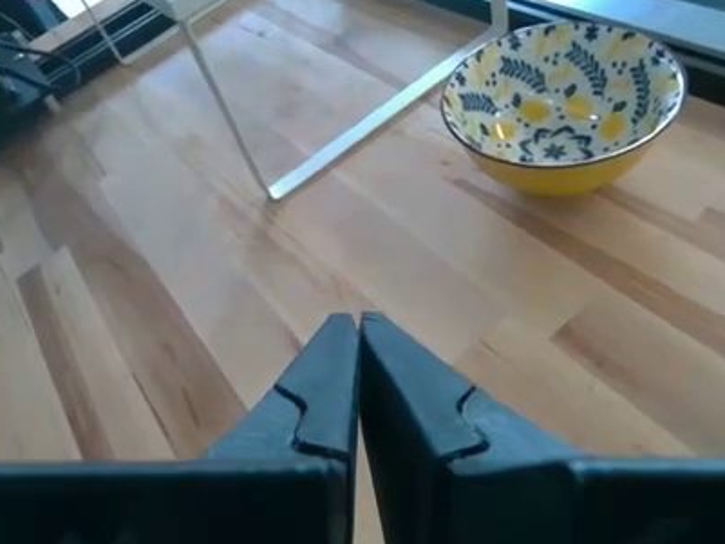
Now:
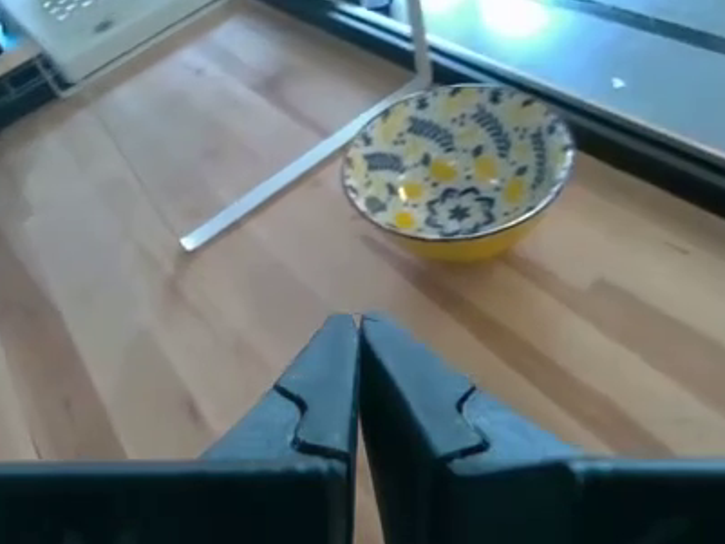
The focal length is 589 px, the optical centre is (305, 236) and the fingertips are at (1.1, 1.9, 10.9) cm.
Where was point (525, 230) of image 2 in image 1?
[627, 164]
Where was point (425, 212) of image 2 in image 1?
[519, 152]
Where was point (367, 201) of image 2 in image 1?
[466, 137]
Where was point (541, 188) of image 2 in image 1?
[645, 121]
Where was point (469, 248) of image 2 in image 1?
[575, 176]
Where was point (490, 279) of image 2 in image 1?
[592, 213]
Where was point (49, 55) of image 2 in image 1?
[143, 3]
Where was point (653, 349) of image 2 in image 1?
out of view
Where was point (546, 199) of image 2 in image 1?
[654, 128]
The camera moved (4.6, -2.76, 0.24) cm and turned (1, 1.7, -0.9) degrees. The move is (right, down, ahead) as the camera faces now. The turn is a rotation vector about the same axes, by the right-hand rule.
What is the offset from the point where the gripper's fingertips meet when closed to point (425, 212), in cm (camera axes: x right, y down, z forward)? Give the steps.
In image 1: (519, 152)
Lens distortion: small
Corrected for the turn = (519, 152) rotated by (-1, -1.7, 0.9) degrees = (500, 166)
Disparity in x = 500 − 425 = 75 px
Pixels from centre = 500 − 305 = 195 px
Depth = (focal length × move right − pixels from centre × move ahead) / disparity = (589 × 4.6 − 195 × 0.24) / 75 = (2709.4 − 46.8) / 75 = 2662.6 / 75 = 35.5 cm
Right of the camera = (x − centre x) × depth / focal length = (425 − 305) × 35.5 / 589 = 7.2 cm
Down from the camera = (y − centre y) × depth / focal length = (212 − 236) × 35.5 / 589 = -1.4 cm
Offset = (right, down, depth) − fingertips = (7.2, -1.4, 35.5) − (1.1, 1.9, 10.9) = (6.1, -3.3, 24.6) cm
Between the fingers? no
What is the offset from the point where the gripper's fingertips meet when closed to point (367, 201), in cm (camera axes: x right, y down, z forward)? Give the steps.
In image 1: (466, 137)
Lens distortion: small
Corrected for the turn = (466, 137) rotated by (-1, -1.7, 0.9) degrees = (448, 151)
Disparity in x = 448 − 367 = 81 px
Pixels from centre = 448 − 305 = 143 px
Depth = (focal length × move right − pixels from centre × move ahead) / disparity = (589 × 4.6 − 143 × 0.24) / 81 = (2709.4 − 34.32) / 81 = 2675.08 / 81 = 33.0 cm
Right of the camera = (x − centre x) × depth / focal length = (367 − 305) × 33.0 / 589 = 3.5 cm
Down from the camera = (y − centre y) × depth / focal length = (201 − 236) × 33.0 / 589 = -2.0 cm
Offset = (right, down, depth) − fingertips = (3.5, -2.0, 33.0) − (1.1, 1.9, 10.9) = (2.4, -3.9, 22.1) cm
Between the fingers? no
